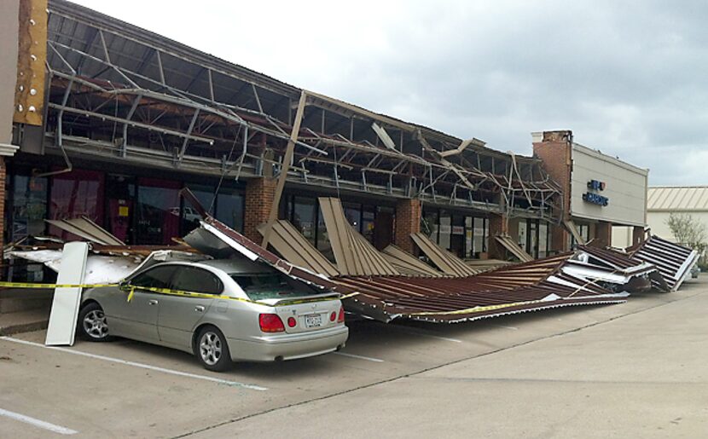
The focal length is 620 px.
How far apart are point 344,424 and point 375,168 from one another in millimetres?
13032

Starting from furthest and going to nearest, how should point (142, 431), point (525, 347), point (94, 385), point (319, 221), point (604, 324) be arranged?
point (319, 221)
point (604, 324)
point (525, 347)
point (94, 385)
point (142, 431)

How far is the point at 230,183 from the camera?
16.6 m

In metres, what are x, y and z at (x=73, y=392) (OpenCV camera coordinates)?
(-3.06, 1.89, 6.78)

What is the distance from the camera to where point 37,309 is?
10.7 m

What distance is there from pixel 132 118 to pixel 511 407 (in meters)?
9.74

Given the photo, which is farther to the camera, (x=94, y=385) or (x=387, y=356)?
(x=387, y=356)

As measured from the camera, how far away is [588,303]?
16.5 meters

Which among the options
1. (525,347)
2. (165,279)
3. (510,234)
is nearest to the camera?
(165,279)

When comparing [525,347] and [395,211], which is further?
[395,211]

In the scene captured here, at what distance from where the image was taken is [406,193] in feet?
64.7

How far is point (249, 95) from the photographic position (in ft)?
48.3

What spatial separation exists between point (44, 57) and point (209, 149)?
4726 mm

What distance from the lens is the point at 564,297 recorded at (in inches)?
627

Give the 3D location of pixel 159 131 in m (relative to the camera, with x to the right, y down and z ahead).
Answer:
(-3.79, -1.71, 12.05)

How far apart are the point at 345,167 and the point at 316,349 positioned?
994cm

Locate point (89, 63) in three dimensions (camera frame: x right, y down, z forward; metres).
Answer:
(-5.31, -3.13, 12.45)

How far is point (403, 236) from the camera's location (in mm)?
20094

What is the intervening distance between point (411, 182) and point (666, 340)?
10.4m

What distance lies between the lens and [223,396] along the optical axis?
6855mm

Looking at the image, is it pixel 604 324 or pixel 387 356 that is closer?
pixel 387 356

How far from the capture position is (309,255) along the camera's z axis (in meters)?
14.2

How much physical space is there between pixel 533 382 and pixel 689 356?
2.91 meters
